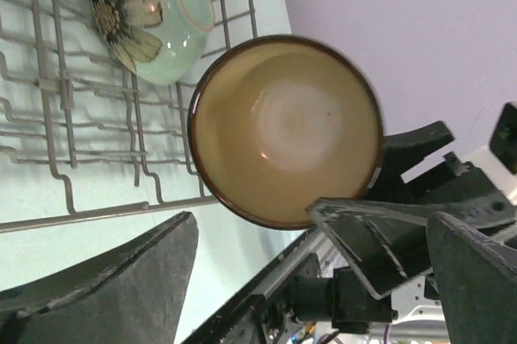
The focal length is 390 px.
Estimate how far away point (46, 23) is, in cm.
29.8
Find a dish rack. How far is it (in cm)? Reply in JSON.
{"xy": [60, 129], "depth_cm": 29.8}
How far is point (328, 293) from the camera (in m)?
0.54
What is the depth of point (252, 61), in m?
0.22
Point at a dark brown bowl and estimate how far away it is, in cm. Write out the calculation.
Pixel: (287, 130)
Edges: (202, 177), (367, 80)
Size in pixels = √((367 - 202)² + (177 - 80)²) = 191 px
Actual size ≈ 10.8 cm
Distance from the camera = focal length · actual size / size in pixels = 390 · 10.8 / 191 = 22.1 cm
